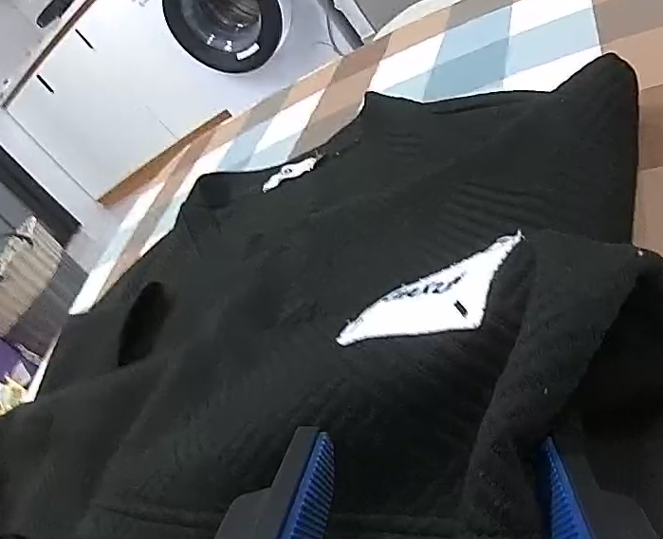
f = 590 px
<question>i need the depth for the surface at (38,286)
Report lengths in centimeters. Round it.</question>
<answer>Approx. 171 cm.</answer>
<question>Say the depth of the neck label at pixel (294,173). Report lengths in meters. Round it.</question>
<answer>Approx. 0.44 m.</answer>
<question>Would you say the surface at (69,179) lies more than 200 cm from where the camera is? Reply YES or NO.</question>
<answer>YES.</answer>
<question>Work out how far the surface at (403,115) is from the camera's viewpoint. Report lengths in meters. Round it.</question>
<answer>Approx. 0.37 m.</answer>
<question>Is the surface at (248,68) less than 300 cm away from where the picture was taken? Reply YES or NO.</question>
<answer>YES.</answer>
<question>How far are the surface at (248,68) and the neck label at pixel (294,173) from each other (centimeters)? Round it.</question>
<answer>Approx. 196 cm.</answer>
